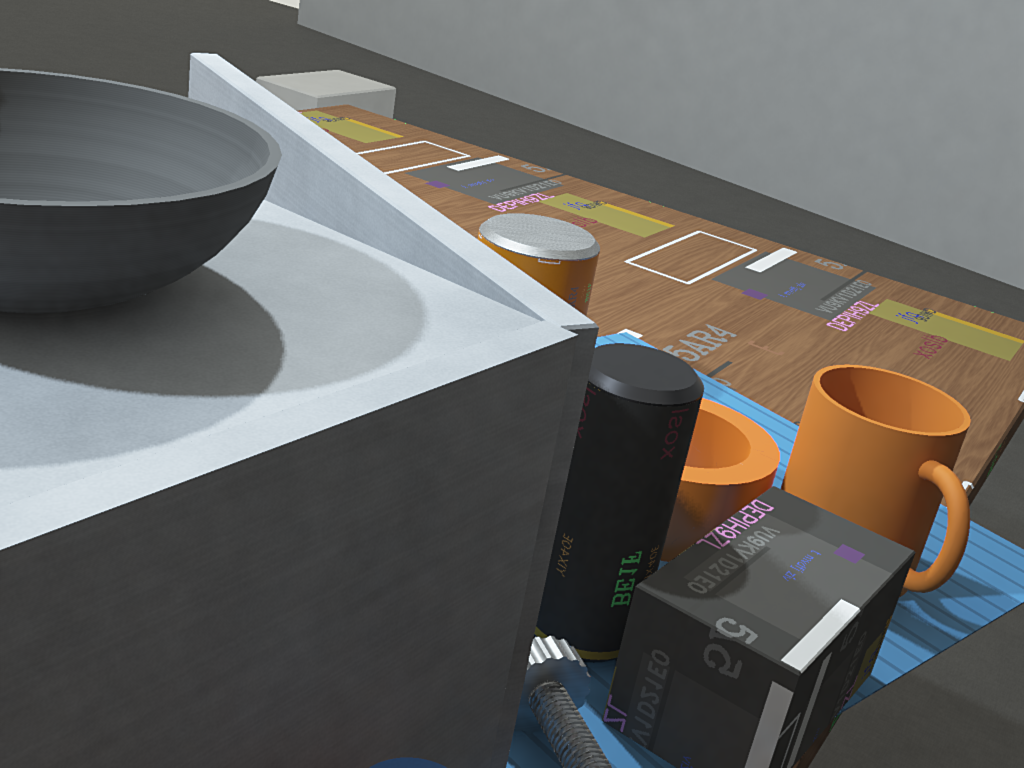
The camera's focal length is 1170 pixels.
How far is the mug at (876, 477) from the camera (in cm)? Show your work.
Physical size: about 9.3 cm
Endpoints: (791, 452), (968, 506)
Size in the image = sqrt((968 - 791)^2 + (506 - 452)^2) = 185 px
Distance = focal length * physical size / size in the image = 1170 * 9.3 / 185 = 58.8 cm
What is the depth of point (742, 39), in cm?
405.3
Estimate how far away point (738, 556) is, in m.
0.48
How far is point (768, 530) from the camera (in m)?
0.51
